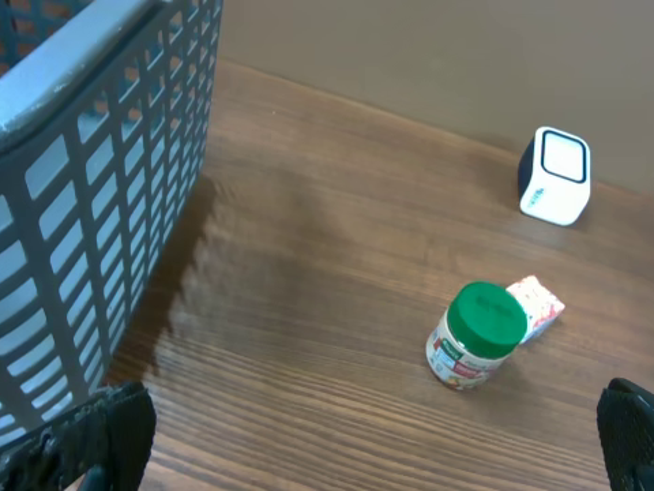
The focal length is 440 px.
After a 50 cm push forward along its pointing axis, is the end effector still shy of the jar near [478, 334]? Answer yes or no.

no

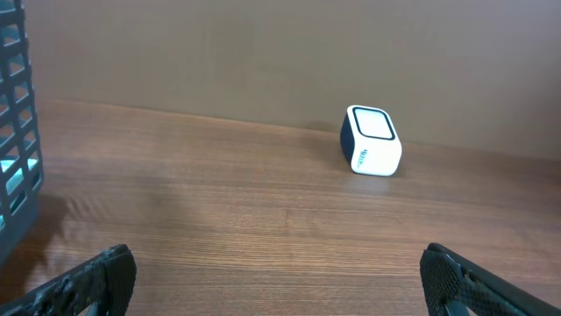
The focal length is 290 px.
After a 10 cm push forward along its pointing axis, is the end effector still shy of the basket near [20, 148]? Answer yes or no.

yes

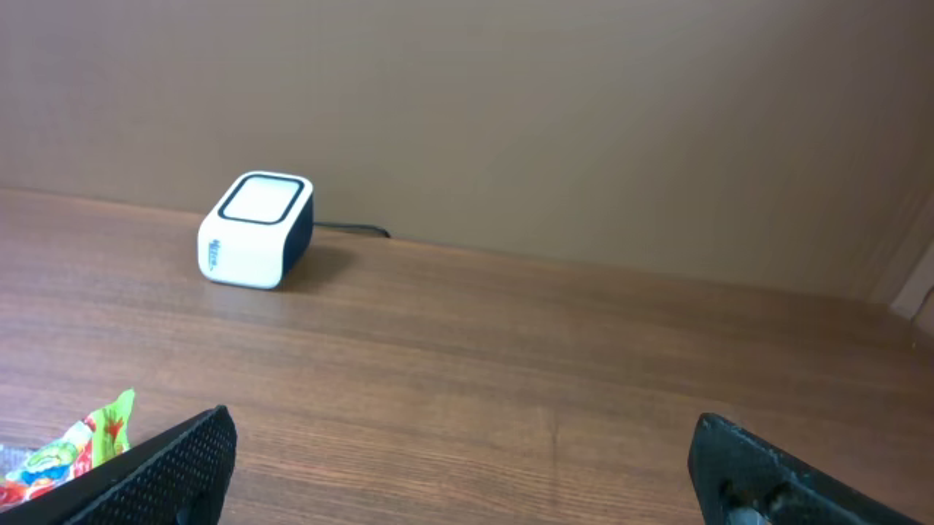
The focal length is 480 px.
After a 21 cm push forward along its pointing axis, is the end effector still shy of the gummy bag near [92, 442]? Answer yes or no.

no

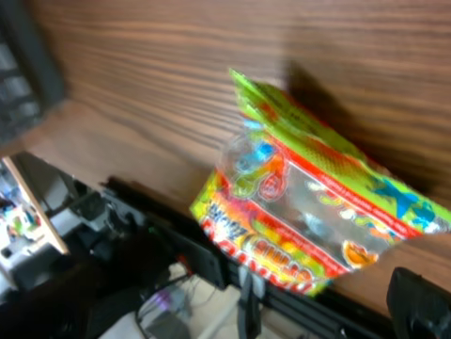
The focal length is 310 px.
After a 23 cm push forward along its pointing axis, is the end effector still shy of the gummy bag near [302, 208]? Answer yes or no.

no

